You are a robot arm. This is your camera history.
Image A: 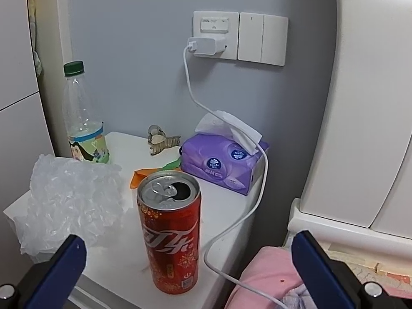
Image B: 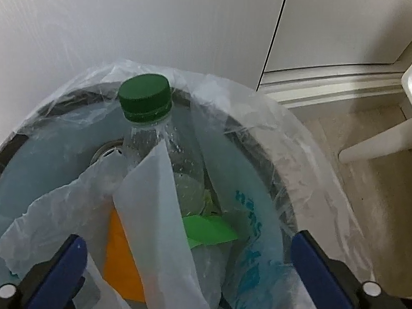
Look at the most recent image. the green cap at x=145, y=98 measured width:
0.03m
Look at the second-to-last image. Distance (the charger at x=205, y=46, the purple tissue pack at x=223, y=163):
0.20m
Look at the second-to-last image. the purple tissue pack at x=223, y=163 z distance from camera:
0.43m
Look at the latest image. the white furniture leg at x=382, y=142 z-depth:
0.33m
